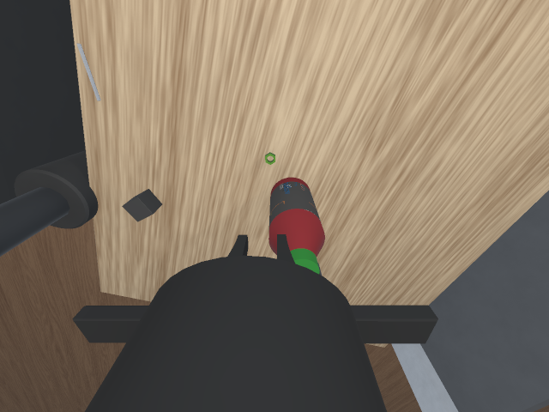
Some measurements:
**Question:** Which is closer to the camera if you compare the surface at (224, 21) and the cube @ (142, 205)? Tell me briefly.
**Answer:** The surface at (224, 21) sits closer.

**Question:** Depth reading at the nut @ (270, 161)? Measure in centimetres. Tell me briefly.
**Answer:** 27.4 cm or so.

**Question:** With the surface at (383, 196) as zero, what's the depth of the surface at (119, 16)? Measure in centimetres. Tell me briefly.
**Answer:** Looks like -9.4 cm.

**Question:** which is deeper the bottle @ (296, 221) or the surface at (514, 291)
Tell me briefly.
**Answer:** The surface at (514, 291), it's more distant.

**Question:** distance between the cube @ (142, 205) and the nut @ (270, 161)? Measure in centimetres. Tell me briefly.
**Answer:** That's roughly 17.5 cm.

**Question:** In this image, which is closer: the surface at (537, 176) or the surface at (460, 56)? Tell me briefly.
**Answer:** The surface at (460, 56), I think.

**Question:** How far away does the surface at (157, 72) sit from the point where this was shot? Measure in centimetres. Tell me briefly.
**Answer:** It's roughly 23.0 cm from the lens.

